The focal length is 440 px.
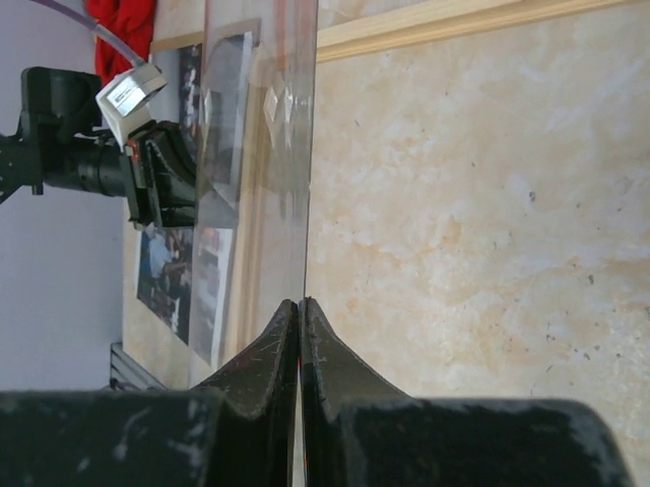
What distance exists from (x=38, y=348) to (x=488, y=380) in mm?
803

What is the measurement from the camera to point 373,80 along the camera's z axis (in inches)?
13.81

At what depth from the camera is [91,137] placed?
44.1cm

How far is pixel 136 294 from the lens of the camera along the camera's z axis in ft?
2.446

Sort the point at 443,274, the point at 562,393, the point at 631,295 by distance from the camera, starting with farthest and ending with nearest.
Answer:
the point at 443,274, the point at 562,393, the point at 631,295

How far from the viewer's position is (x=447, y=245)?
30.5cm

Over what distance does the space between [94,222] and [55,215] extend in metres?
0.068

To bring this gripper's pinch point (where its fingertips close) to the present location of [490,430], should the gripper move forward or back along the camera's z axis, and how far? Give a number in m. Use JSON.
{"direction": "back", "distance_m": 0.117}

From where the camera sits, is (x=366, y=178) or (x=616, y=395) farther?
(x=366, y=178)

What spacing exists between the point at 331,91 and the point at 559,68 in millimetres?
189

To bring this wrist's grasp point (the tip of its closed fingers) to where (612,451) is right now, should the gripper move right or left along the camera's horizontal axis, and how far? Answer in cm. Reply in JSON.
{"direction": "right", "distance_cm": 2.9}

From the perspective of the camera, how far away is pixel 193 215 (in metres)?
0.459

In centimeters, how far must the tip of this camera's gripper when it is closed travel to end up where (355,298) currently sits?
22.4

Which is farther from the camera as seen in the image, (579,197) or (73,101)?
(73,101)

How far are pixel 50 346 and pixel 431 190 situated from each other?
786 mm

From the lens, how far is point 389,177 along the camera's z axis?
341 millimetres

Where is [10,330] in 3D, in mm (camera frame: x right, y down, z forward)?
(-550, 152, 743)

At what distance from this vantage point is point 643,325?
0.734 feet

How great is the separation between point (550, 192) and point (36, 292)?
2.723ft

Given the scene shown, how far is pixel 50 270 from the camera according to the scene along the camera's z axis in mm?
774

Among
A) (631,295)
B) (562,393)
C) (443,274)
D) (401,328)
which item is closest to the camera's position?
(631,295)

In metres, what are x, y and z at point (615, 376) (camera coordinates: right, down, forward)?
(0.153, 0.070, 0.233)

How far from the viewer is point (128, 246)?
76.9cm

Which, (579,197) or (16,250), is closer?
(579,197)

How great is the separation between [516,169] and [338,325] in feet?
0.636

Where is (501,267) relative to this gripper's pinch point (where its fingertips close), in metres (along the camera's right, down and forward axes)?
(0.119, -0.006, 0.129)

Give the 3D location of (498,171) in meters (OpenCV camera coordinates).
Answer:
(0.108, -0.045, 0.277)
